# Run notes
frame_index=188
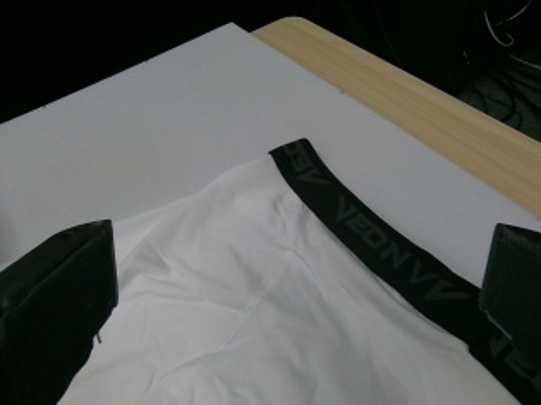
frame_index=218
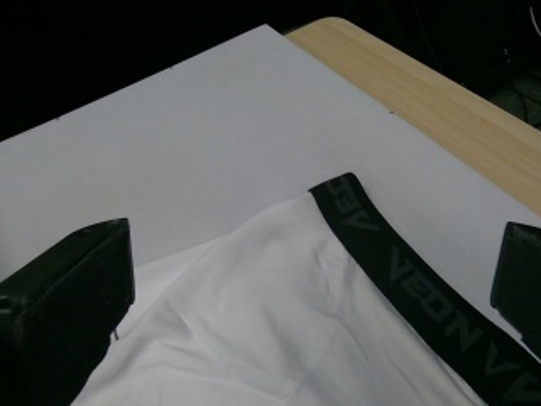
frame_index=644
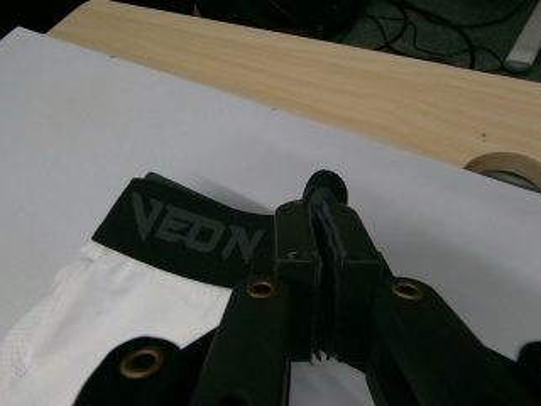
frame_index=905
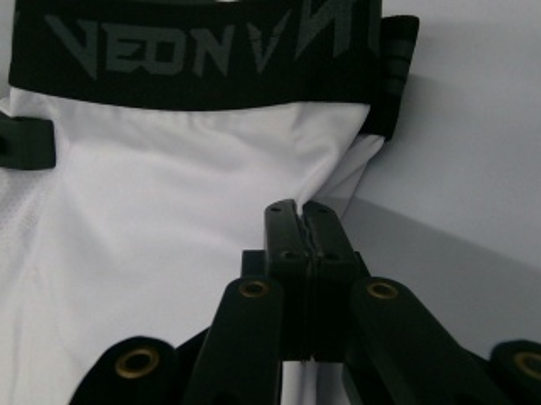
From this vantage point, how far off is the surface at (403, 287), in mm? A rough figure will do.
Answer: ~70 millimeters
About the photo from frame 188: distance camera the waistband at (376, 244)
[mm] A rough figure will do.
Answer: ~258 millimeters
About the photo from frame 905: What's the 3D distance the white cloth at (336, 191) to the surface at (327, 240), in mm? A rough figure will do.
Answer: ~22 millimeters
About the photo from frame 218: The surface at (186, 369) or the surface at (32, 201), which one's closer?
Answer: the surface at (186, 369)
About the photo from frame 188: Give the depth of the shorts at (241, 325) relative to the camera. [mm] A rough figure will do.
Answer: ~231 millimeters
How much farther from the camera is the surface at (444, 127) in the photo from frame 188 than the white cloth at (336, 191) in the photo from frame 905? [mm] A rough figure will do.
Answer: 263 millimeters
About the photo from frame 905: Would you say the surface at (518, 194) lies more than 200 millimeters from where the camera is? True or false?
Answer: false
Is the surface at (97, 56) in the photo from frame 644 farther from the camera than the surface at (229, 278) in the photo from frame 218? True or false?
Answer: true
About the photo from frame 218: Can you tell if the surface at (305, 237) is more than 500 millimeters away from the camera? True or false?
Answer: false
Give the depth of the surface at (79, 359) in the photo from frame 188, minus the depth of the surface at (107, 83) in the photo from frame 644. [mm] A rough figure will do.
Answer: -262 millimeters
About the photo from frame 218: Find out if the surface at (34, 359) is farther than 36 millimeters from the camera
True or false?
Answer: true
